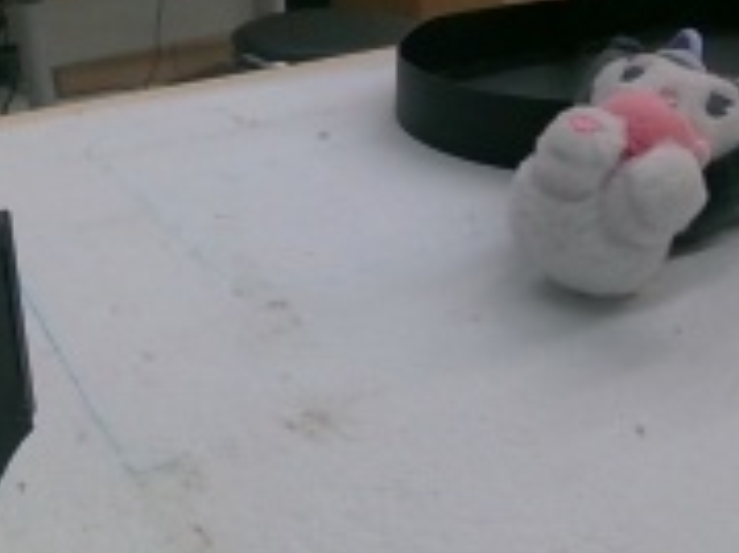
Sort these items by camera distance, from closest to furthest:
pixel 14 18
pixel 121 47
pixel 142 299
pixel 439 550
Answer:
pixel 439 550
pixel 142 299
pixel 14 18
pixel 121 47

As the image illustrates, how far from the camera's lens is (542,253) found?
0.247 metres

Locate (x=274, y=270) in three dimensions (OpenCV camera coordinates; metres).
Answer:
(-0.030, -0.002, 0.280)

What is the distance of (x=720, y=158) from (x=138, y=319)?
0.582 ft

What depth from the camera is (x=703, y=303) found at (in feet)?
0.852

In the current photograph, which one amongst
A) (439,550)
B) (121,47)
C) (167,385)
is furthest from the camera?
(121,47)

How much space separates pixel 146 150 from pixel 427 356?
0.622 ft

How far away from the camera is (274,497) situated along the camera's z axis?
192mm

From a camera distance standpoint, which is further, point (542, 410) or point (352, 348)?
point (352, 348)

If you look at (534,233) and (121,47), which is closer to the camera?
(534,233)

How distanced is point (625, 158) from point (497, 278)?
0.187 feet

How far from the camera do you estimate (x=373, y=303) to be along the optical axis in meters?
0.263

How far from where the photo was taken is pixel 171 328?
9.91 inches

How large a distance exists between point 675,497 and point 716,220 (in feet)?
0.402

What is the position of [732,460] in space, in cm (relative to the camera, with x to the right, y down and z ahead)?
(8.0, 4.0, 20.0)

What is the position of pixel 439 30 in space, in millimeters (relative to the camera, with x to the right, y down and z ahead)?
(35, -123, 440)

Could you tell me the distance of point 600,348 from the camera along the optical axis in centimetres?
24.0

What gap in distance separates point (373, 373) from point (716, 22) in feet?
1.354

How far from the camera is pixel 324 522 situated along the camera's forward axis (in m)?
0.185

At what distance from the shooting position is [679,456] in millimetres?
202

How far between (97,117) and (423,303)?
0.223 m

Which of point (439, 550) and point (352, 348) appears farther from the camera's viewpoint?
point (352, 348)

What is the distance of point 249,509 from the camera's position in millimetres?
189
